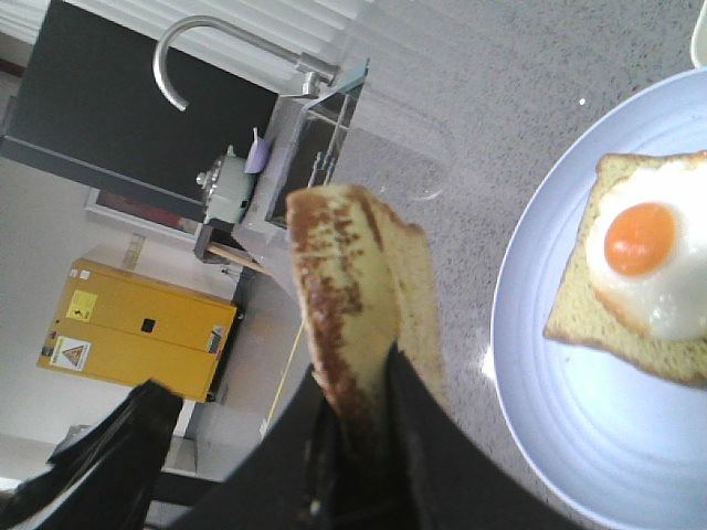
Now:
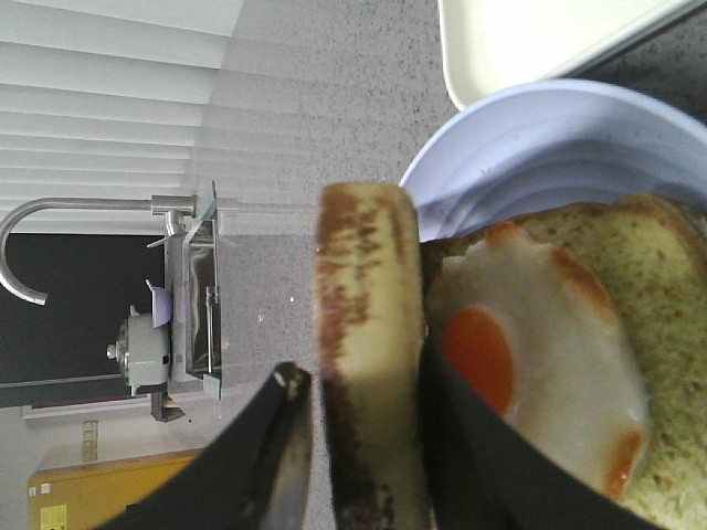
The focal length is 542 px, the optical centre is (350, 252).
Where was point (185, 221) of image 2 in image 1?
[320, 86]
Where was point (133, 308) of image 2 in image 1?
[231, 148]
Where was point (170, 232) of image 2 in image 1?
[304, 91]
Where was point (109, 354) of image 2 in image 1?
[198, 180]
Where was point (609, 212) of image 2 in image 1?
out of view
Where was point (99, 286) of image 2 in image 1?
[208, 117]
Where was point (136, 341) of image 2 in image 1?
[225, 178]
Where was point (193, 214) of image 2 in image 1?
[330, 83]
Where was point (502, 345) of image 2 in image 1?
[667, 229]
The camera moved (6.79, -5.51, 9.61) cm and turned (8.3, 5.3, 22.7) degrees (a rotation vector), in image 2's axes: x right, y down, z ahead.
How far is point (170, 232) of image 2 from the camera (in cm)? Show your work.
Match in image 1: (304, 91)
Lens distortion: small
With the camera's turn undone = (304, 91) rotated by (-8.3, -5.3, -22.7) degrees = (213, 209)
Shift in x = 213 − 170 = 43 px
Pixels from centre = 213 − 350 = -137 px
Depth = (focal length × move right − pixels from centre × move ahead) ÷ shift = (542 × 6.79 − (-137) × 9.61) ÷ 43 = (3680.18 − (-1316.57)) ÷ 43 = 4996.75 ÷ 43 = 116.2 cm
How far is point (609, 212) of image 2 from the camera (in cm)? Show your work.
Match in image 1: out of view, so can't triangulate
Depth ≈ 15.1 cm
